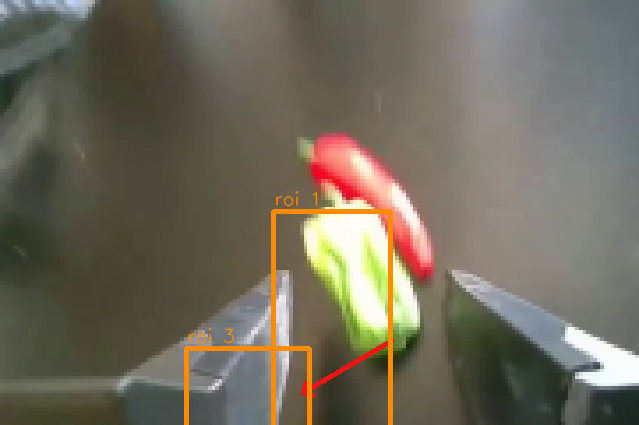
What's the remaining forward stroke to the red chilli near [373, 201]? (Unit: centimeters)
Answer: 2.8 centimeters.
